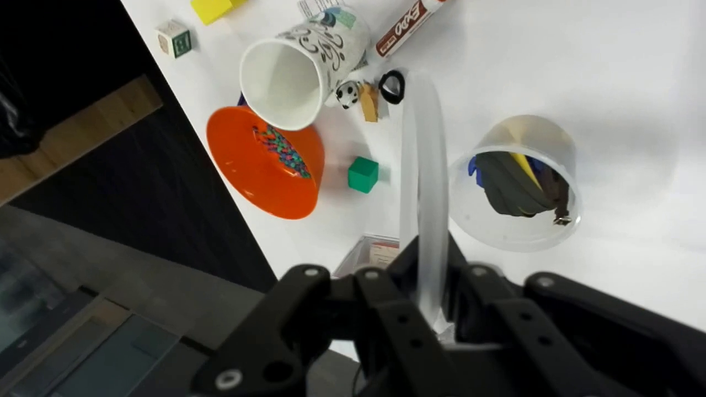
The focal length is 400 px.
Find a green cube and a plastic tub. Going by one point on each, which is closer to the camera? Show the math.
Green cube: at (364, 167), depth ~ 49.7 cm
Plastic tub: at (528, 135), depth ~ 34.3 cm
Comparison: 34.3 < 49.7
Closer to the camera: plastic tub
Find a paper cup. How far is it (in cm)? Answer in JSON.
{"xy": [298, 64], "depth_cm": 41.4}
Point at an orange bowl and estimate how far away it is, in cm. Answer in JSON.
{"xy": [268, 157], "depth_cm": 60.1}
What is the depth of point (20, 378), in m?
4.513
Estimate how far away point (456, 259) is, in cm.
14.0
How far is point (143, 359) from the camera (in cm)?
446.5
